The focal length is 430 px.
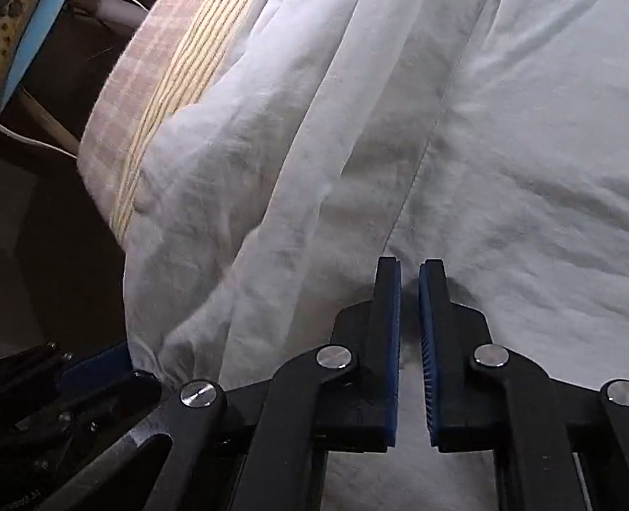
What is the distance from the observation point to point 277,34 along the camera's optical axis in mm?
191

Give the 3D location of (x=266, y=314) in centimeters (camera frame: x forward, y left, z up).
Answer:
(16.1, 1.8, -2.2)

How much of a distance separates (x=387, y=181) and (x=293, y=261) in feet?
0.145

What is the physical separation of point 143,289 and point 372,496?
0.134 metres

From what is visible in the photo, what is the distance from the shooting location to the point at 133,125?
0.881ft

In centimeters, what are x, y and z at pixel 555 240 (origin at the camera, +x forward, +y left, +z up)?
(10.3, -6.4, 0.2)

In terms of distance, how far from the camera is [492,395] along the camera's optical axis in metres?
0.077

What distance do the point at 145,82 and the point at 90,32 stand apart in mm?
513

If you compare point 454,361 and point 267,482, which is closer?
point 267,482

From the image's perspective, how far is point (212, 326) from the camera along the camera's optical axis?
0.182 m

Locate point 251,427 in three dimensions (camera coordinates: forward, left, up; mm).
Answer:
(79, 13, -34)

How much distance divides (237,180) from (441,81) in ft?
0.312

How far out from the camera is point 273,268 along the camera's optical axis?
6.33 inches

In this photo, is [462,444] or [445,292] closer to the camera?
[462,444]

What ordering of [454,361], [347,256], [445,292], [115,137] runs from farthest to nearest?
[115,137] → [347,256] → [445,292] → [454,361]

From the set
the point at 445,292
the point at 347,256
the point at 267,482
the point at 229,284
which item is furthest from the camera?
the point at 229,284

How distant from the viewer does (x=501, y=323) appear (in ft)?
0.356

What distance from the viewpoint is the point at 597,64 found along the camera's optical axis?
99 millimetres

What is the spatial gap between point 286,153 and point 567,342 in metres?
0.125

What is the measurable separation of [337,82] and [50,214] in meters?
1.513

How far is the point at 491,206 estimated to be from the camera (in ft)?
0.381

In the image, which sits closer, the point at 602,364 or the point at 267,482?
the point at 267,482

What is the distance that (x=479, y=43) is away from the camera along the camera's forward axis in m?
0.126
